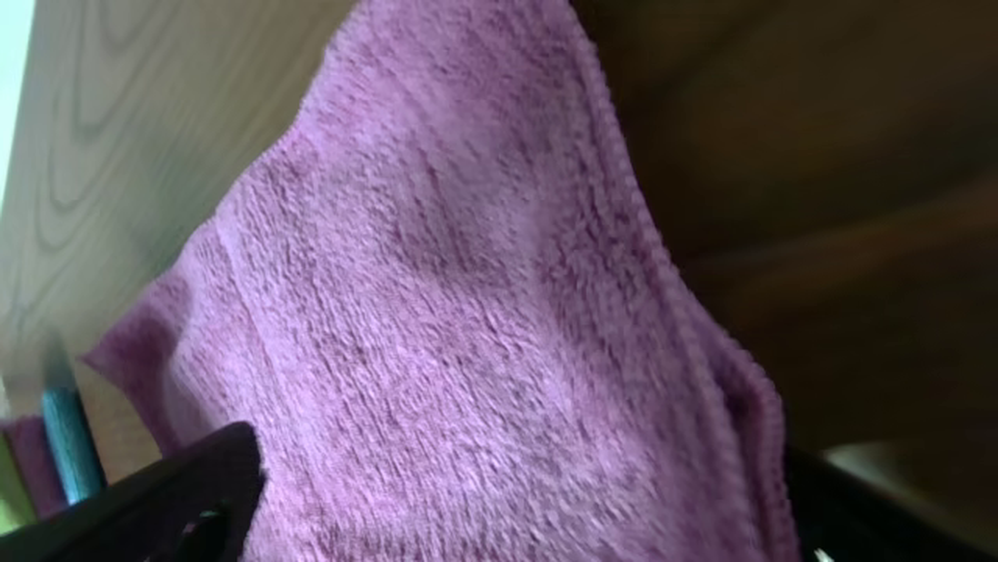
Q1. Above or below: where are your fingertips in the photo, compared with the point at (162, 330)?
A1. below

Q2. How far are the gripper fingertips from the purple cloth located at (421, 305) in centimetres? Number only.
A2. 5.1

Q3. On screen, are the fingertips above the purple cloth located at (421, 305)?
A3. no

